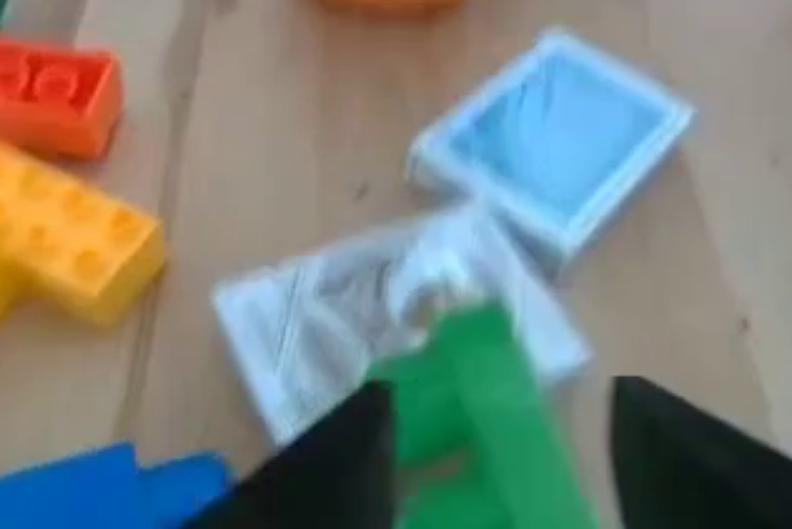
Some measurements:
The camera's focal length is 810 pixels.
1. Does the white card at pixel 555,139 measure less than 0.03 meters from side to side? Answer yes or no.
No
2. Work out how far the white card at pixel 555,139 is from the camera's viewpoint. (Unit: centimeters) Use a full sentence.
The white card at pixel 555,139 has a depth from the camera of 27.9 centimeters.
